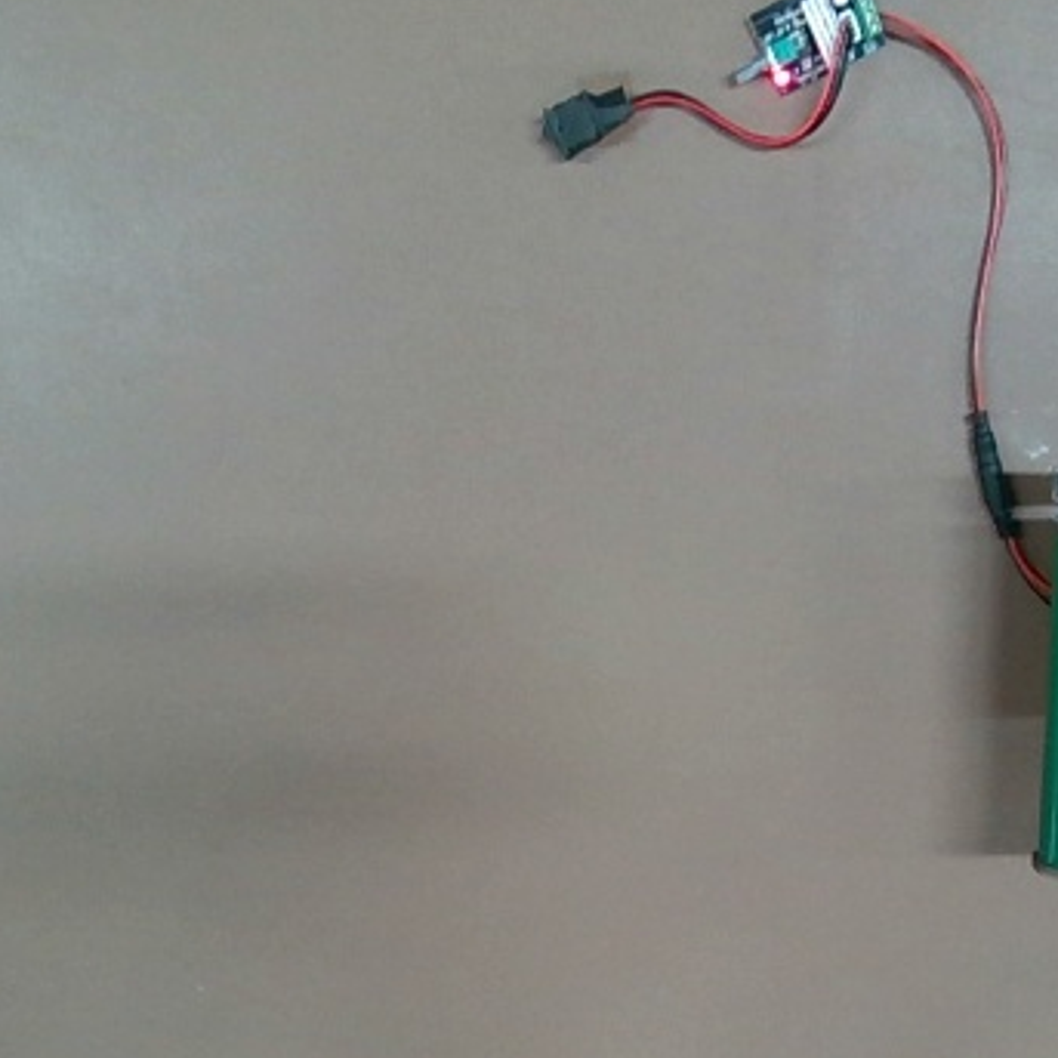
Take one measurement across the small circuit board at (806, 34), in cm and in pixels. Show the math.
Physical size ≈ 5.6 cm
Edge pixels: (751, 62), (875, 0)
Apparent size = √((875 - 751)² + (62 - 0)²) = 139 px
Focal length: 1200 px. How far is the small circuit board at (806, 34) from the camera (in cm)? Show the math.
Distance from the camera = focal length × physical size / apparent size = 1200 × 5.6 / 139 = 48.3 cm
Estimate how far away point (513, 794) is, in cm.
59.9
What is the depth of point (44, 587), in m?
0.579
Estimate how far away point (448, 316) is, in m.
0.543
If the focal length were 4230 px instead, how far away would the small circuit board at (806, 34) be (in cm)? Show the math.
Distance from the camera = focal length × physical size / apparent size = 4230 × 5.6 / 139 = 170.4 cm
